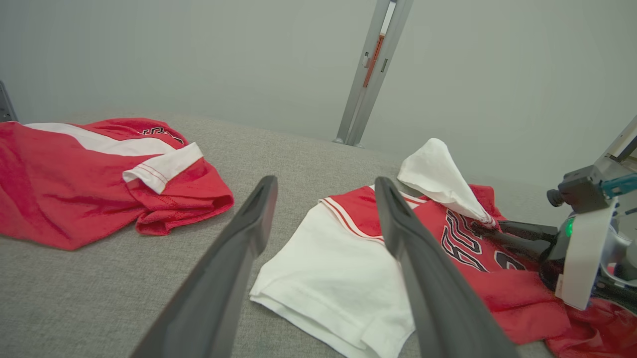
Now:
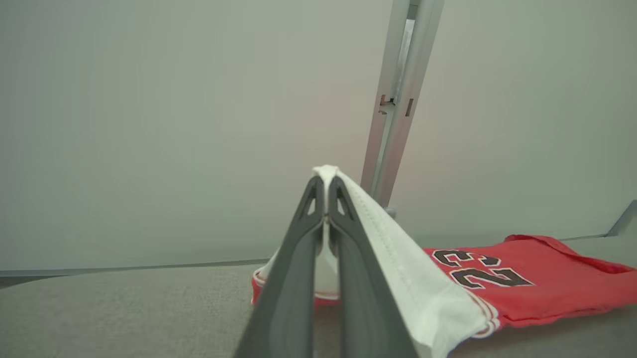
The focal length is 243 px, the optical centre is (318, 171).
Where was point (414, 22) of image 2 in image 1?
[395, 5]
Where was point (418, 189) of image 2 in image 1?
[383, 132]
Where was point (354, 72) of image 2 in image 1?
[348, 31]
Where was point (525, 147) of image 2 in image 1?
[467, 114]
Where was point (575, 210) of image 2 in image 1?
[505, 178]
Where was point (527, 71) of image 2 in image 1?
[472, 54]
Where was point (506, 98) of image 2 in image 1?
[455, 72]
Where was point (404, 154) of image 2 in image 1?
[376, 101]
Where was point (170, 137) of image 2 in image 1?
[213, 56]
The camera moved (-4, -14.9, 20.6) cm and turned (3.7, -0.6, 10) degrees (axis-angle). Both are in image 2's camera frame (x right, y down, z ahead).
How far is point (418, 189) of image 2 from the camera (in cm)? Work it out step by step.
Same point in image 1: (383, 132)
Lens distortion: small
With the camera's turn undone = (383, 132) rotated by (-3.7, 0.6, -10) degrees = (379, 137)
Disparity in y = 137 − 189 = -52 px
Pixels from centre = 137 − 171 = -34 px
Depth = (focal length × move down − pixels from centre × move ahead) ÷ disparity = (243 × (-14.9) − (-34) × 20.6) ÷ (-52) = (-3620.7 − (-700.4)) ÷ (-52) = -2920.3 ÷ (-52) = 56.2 cm
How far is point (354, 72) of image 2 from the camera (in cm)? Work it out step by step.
Same point in image 1: (348, 31)
Lens distortion: small
With the camera's turn undone = (348, 31) rotated by (-3.7, 0.6, -10) degrees = (327, 48)
Disparity in x = 327 − 354 = -27 px
Pixels from centre = 327 − 318 = 9 px
Depth = (focal length × move right − pixels from centre × move ahead) ÷ disparity = (243 × (-4) − 9 × 20.6) ÷ (-27) = (-972 − 185.4) ÷ (-27) = -1157.4 ÷ (-27) = 42.9 cm
